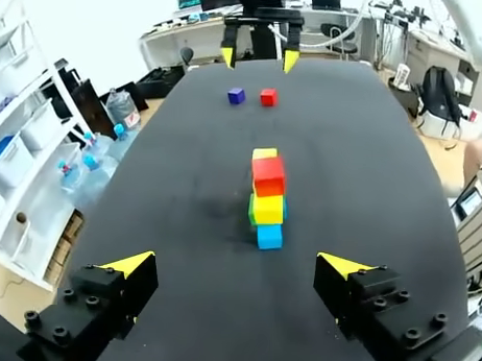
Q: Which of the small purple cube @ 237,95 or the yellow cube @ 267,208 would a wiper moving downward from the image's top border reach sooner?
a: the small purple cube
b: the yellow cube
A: a
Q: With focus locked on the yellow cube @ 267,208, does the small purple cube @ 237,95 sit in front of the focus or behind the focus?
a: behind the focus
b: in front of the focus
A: a
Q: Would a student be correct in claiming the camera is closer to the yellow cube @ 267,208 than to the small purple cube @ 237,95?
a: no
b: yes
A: b
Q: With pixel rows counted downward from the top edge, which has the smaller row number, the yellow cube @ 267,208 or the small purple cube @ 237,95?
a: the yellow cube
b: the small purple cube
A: b
